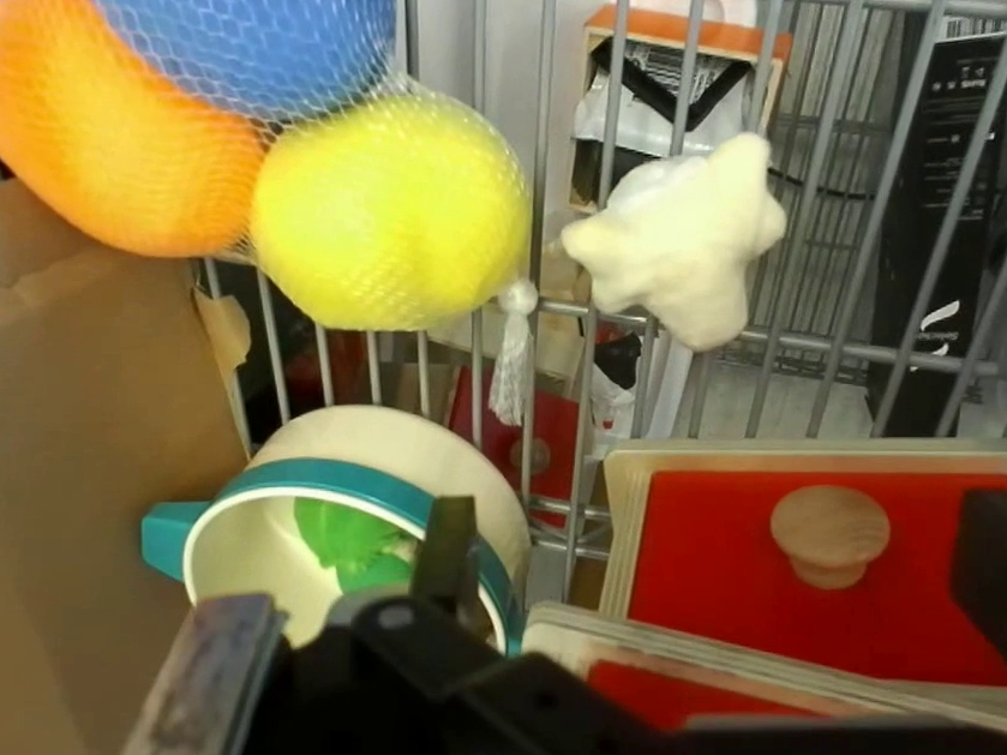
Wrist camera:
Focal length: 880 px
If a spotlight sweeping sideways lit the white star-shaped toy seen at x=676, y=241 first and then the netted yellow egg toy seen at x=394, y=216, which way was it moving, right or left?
Left.
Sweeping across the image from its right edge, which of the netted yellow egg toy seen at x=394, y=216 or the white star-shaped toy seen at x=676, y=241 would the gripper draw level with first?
The white star-shaped toy.
